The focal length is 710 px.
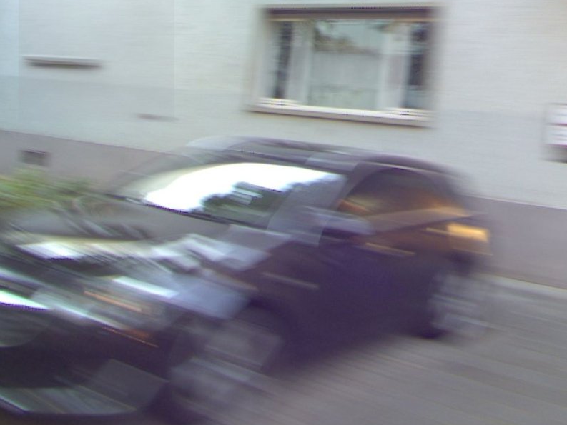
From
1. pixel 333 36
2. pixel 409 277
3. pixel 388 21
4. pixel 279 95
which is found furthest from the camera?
pixel 279 95

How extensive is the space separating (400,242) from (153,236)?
1790 mm

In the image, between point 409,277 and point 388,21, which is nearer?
point 409,277

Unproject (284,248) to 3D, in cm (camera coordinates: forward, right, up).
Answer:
(391, 2, -19)

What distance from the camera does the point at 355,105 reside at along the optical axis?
34.1 feet

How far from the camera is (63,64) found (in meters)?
16.0

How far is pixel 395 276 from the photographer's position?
16.3 ft

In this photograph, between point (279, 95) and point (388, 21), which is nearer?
point (388, 21)

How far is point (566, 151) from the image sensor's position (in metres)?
7.81

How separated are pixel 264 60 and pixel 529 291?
5.41 m

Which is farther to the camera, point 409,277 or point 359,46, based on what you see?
point 359,46

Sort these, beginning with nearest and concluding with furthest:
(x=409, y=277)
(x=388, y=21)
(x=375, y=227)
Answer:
(x=375, y=227) < (x=409, y=277) < (x=388, y=21)

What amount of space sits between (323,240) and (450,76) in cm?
513

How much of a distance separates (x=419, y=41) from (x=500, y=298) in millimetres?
9024

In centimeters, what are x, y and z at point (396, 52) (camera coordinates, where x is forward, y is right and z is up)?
(945, 156, 211)

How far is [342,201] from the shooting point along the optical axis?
625 cm

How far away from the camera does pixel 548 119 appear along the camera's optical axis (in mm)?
7950

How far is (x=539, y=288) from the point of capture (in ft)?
25.3

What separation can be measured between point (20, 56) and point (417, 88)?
811 centimetres

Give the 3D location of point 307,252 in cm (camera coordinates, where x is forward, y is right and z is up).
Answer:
(418, 15, -22)

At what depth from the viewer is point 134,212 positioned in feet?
13.8

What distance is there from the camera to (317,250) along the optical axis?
13.9 ft

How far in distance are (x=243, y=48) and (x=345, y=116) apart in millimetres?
2253
